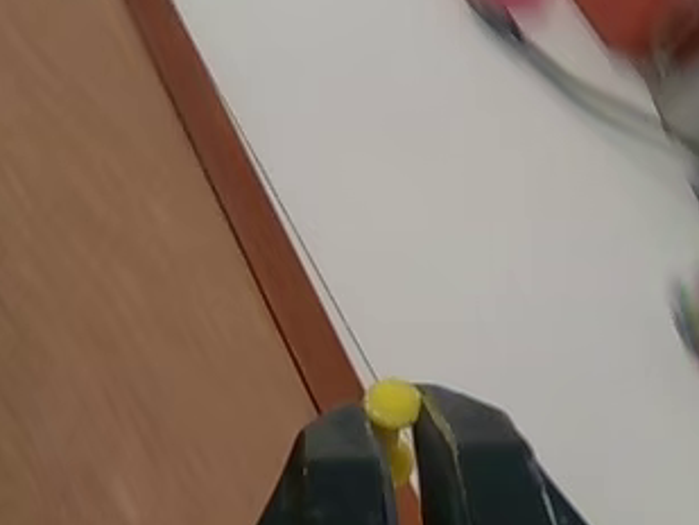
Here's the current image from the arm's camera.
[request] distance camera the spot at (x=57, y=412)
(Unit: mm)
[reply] 207 mm
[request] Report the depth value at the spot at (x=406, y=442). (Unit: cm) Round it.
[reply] 10 cm
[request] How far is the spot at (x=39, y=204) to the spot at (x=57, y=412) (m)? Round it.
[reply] 0.06 m
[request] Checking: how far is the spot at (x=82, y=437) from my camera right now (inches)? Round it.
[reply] 8 in
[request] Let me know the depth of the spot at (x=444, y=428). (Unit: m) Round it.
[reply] 0.08 m
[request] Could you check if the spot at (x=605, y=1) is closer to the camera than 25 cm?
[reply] no
